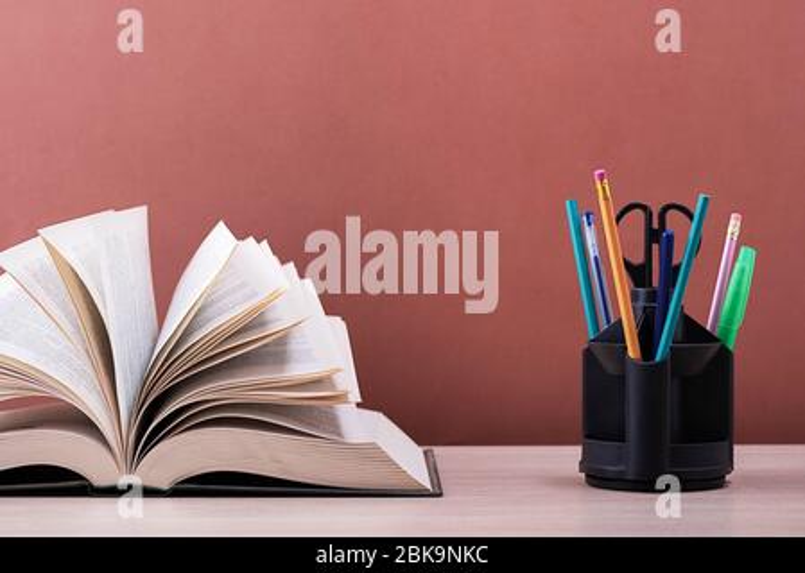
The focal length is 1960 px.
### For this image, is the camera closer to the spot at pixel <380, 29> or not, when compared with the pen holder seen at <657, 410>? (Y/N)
N

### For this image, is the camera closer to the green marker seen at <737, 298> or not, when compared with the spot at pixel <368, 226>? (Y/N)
Y

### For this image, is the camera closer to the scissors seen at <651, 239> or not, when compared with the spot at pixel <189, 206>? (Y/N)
Y

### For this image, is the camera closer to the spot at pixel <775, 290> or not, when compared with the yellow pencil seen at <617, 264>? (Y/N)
N

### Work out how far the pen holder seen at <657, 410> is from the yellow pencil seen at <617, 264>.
86mm

